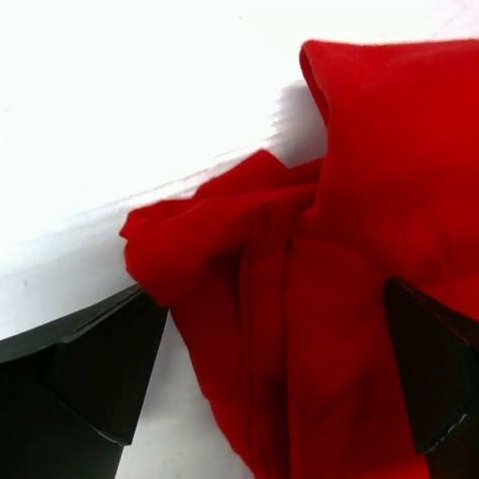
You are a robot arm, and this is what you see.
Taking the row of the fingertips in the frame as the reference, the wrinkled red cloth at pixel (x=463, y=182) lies above it.
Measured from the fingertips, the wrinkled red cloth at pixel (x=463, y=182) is 7.7 cm away.
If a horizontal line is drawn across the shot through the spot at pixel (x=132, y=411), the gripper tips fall above it.
